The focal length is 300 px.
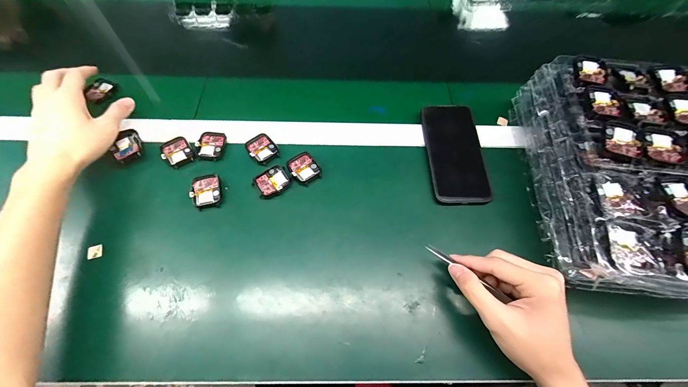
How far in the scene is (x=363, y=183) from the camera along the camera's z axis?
1.381 feet

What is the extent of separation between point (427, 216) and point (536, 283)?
14.9 cm

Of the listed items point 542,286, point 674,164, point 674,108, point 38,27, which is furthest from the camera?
point 38,27

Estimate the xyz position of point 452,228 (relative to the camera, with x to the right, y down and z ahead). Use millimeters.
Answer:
(144, 47, 390)

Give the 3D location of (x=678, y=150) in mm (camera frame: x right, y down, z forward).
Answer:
(345, -44, 305)

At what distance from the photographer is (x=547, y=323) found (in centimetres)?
27.1

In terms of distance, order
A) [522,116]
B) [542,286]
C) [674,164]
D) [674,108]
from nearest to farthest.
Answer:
1. [542,286]
2. [674,164]
3. [674,108]
4. [522,116]

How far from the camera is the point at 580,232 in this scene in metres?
0.304

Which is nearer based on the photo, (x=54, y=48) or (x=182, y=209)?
(x=182, y=209)

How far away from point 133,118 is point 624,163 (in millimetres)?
644

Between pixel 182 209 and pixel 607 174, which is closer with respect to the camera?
pixel 607 174

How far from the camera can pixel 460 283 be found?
0.310 metres

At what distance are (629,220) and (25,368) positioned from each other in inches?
22.40

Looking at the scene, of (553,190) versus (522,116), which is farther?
(522,116)

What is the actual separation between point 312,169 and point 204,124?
0.589ft

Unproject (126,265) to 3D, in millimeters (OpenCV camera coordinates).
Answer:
(-259, 86, 353)

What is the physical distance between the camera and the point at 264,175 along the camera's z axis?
40.4 centimetres

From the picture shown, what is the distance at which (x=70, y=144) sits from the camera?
0.350 metres

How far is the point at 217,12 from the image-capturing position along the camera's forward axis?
75.5 centimetres

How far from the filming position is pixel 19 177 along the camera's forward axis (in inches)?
12.60

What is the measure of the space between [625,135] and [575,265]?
0.148 metres

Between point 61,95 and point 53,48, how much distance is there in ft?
4.251

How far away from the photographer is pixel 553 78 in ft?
1.245
